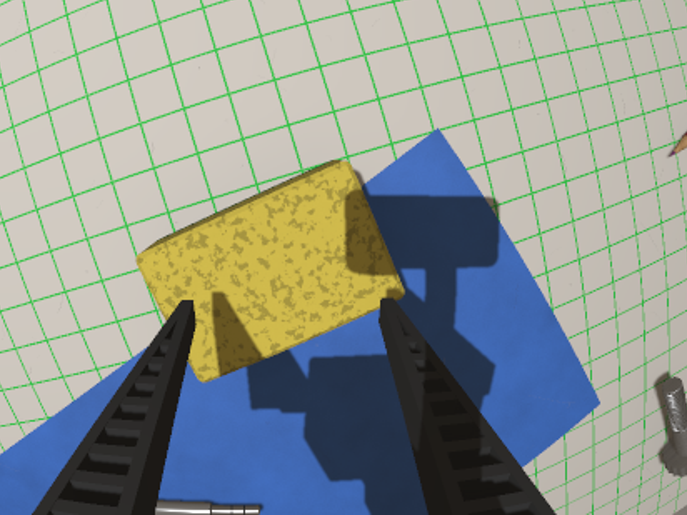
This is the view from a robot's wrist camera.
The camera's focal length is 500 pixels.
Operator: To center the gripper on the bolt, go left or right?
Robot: Right.
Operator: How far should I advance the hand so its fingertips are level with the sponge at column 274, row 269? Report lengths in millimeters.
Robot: 32 millimeters.
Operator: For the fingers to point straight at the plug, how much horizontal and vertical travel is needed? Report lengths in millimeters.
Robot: Left: 52 millimeters, down: 158 millimeters.
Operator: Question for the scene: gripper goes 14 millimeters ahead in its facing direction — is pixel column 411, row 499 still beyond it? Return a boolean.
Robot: True
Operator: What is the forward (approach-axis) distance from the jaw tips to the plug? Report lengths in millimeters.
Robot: 19 millimeters.
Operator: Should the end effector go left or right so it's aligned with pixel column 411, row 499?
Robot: Right.
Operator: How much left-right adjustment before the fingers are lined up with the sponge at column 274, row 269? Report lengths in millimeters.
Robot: Left: 5 millimeters.
